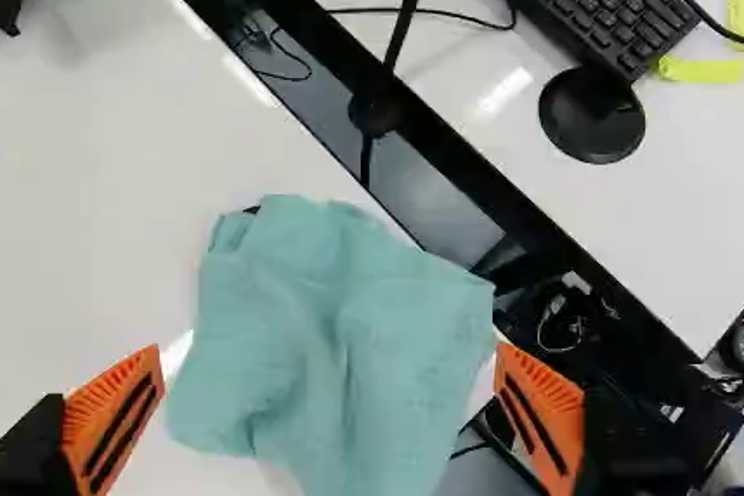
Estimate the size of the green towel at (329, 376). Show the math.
True size ≈ 19.2 cm
Endpoints: (198, 301), (452, 446)
Apparent size = sqrt((452 - 198)^2 + (446 - 301)^2) = 292 px
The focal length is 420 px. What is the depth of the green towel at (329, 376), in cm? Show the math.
Depth = focal length * true size / apparent size = 420 * 19.2 / 292 = 27.6 cm
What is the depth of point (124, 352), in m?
0.302
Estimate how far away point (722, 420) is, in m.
0.859
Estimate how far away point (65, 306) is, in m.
0.309
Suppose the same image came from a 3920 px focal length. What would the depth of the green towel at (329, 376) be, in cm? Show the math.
Depth = focal length * true size / apparent size = 3920 * 19.2 / 292 = 257.8 cm
